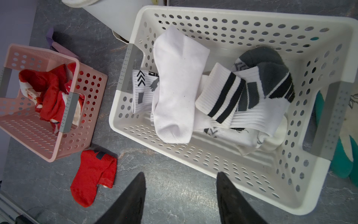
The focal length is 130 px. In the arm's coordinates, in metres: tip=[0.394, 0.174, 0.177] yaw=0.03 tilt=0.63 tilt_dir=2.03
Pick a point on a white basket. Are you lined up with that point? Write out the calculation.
White basket: pixel (213, 165)
Going straight down, the gripper lands at: (203, 146)
Error right in the image: about 0.020 m
Error up in the image: about -0.017 m
Image right, in the arm's axes = (cos(yaw), sin(yaw)) = (cos(0.03), sin(0.03)) = (1.000, 0.030)
Image up, in the arm's axes = (-sin(yaw), cos(yaw)) = (-0.030, 1.000)
Move = error right * image right + error up * image up = 0.020 * (1.000, 0.030) + (-0.017) * (-0.030, 1.000) = (0.021, -0.016) m
Goal = tip + move = (0.394, 0.174) + (0.021, -0.016) = (0.415, 0.158) m
Distance to move = sqrt(0.021^2 + (-0.016)^2) = 0.026 m
Lined up (within 0.02 m)? 0.026 >= 0.02, so no
